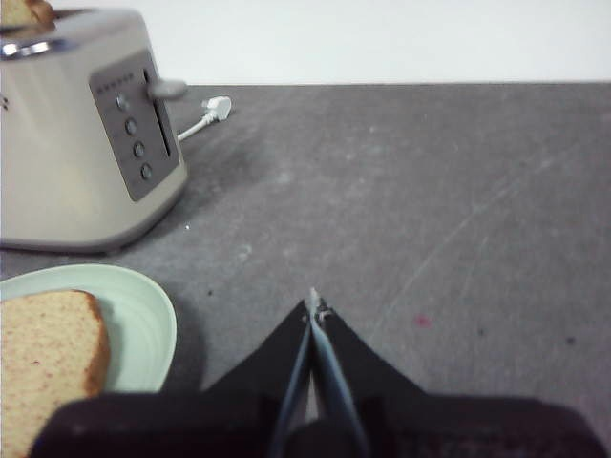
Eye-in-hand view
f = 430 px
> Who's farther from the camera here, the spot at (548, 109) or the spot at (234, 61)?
The spot at (234, 61)
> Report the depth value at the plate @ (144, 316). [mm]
308 mm
